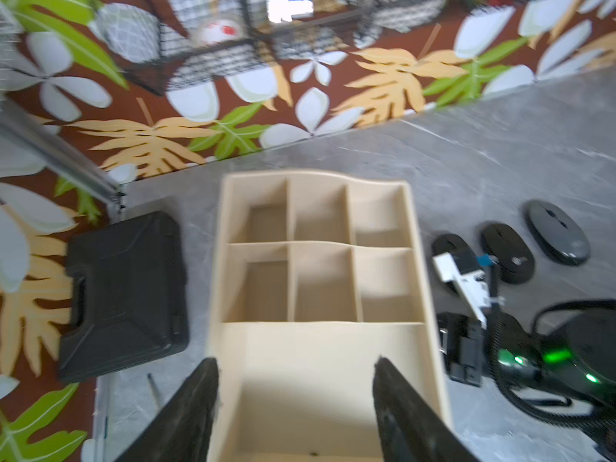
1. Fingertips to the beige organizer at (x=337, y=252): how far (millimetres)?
141 mm.
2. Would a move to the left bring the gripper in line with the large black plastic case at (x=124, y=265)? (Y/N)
Y.
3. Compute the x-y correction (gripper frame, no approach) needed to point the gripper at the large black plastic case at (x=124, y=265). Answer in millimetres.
Left by 285 mm and down by 162 mm.
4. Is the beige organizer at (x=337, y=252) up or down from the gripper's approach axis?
Down.
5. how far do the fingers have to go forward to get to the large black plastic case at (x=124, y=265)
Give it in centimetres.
30.3 cm.
